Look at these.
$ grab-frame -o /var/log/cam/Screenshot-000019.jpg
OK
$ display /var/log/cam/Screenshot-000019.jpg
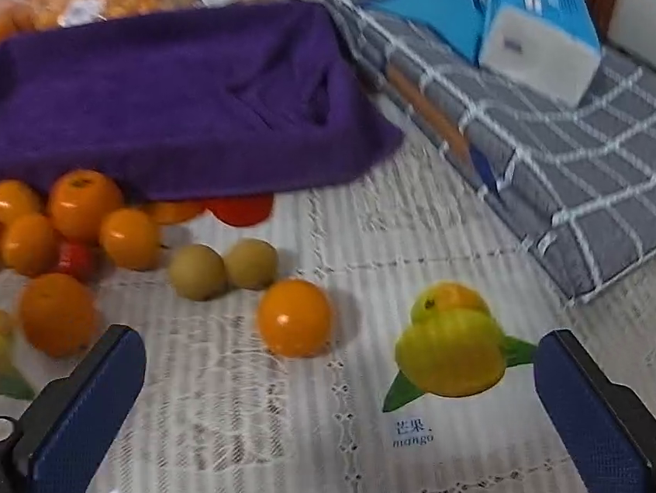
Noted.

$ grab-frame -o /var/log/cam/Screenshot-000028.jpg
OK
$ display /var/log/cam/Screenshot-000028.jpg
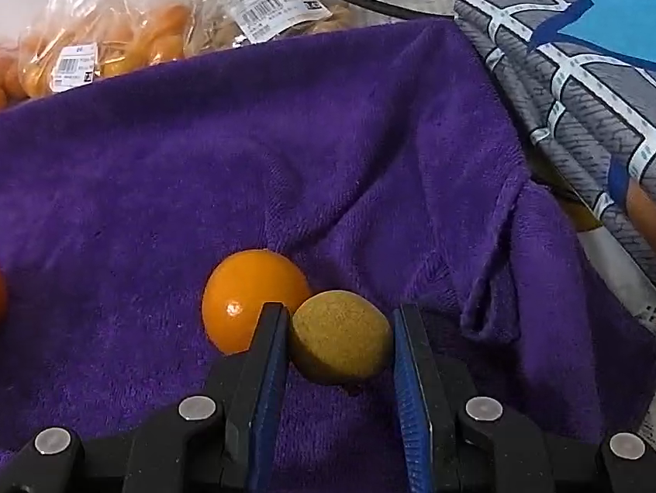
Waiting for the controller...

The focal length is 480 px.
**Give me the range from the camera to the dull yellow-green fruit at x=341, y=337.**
Approximately 10.5 cm.

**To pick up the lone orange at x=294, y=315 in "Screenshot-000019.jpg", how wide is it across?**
I'd say 3.4 cm.

